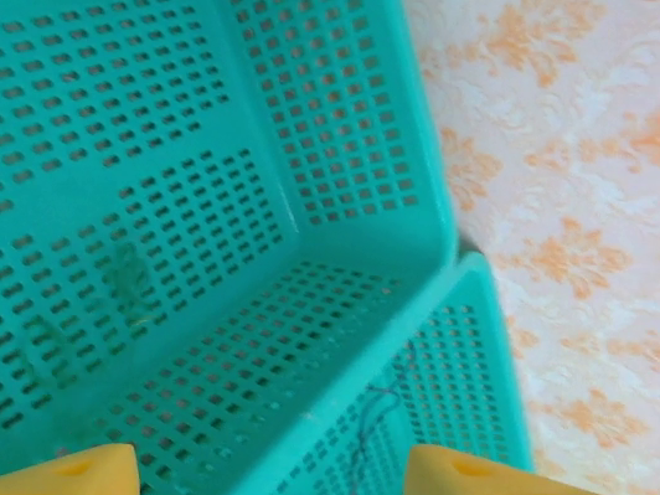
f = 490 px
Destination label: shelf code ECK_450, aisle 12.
[request] Ignoring left-right and up-down, how far ahead of the fingers along the gripper's pointing direction is the teal basket near [468, 361]? Use cm. Digits only.
[reply] 25.6
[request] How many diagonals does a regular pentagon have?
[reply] Five diagonals.
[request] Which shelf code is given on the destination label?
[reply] The shelf code is ECK_450.
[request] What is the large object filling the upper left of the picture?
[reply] It is a teal plastic basket with rows of small holes.
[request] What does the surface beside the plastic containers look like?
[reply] It is a pale surface with an orange floral pattern.
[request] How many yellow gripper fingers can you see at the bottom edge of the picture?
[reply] Two.
